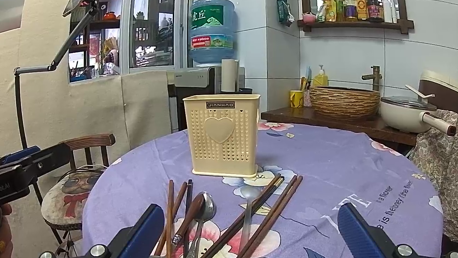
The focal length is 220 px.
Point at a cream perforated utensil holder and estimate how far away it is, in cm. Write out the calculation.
Location: (221, 122)
Edge pixels: (188, 134), (256, 136)
Apparent span = √((256 - 188)² + (136 - 134)²) = 68 px
Physical span ≈ 13.3 cm
Depth = focal length · physical span / apparent span = 220 · 13.3 / 68 = 43.0 cm
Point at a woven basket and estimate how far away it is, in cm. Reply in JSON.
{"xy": [353, 103], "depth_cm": 88.6}
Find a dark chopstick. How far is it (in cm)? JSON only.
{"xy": [258, 236], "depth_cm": 25.5}
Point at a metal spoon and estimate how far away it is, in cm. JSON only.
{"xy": [210, 209], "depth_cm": 30.5}
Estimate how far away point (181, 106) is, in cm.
124.5
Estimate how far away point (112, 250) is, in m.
0.063
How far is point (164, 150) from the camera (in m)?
0.572
